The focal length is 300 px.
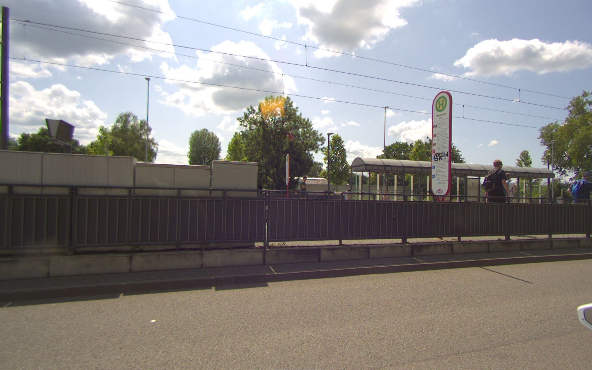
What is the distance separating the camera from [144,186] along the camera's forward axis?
4.61 meters

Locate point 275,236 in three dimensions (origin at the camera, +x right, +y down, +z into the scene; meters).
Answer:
(-0.40, 0.83, 5.29)

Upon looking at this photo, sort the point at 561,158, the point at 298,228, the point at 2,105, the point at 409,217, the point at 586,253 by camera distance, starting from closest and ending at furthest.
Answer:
the point at 298,228, the point at 409,217, the point at 586,253, the point at 2,105, the point at 561,158

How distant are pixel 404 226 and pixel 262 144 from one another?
43359mm

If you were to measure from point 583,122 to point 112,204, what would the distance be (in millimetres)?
65814

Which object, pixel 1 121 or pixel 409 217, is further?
pixel 1 121

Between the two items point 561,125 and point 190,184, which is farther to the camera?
point 561,125

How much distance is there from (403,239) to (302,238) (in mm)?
2305

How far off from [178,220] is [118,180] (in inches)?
40.8

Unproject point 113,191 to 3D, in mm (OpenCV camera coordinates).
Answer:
(-2769, 68, 4551)

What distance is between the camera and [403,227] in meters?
6.15

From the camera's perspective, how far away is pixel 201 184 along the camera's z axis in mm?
4963

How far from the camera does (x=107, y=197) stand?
4.48m

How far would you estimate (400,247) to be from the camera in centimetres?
593

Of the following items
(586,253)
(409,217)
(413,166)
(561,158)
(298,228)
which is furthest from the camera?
(561,158)

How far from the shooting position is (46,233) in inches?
166

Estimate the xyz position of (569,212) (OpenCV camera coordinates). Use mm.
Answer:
(6962, 637, 7807)

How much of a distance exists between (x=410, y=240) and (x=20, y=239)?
6.53 metres

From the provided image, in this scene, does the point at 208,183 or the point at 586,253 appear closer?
the point at 208,183

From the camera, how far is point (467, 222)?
22.1 ft

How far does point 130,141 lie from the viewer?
5499cm

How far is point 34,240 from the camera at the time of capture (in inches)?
166

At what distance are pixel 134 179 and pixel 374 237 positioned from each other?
14.3 ft
